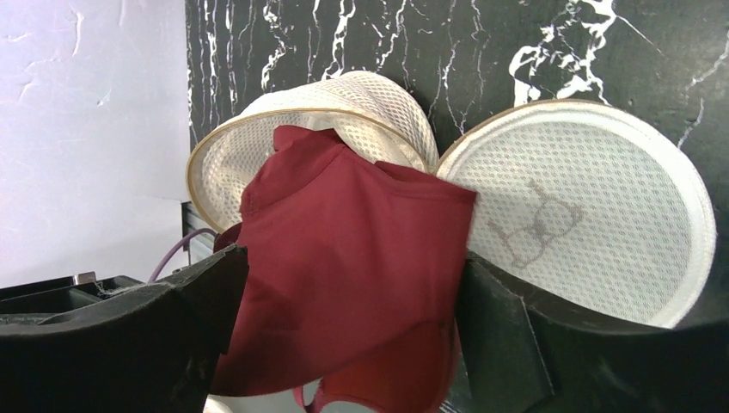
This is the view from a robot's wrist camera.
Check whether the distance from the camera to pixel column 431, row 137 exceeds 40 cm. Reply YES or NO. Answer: NO
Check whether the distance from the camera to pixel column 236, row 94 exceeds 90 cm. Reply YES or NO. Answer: NO
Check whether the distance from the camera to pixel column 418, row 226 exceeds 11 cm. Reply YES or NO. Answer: YES
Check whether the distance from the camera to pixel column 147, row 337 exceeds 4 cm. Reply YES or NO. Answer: YES
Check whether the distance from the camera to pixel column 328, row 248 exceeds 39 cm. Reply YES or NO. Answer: NO
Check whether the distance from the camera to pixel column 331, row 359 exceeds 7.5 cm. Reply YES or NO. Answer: YES
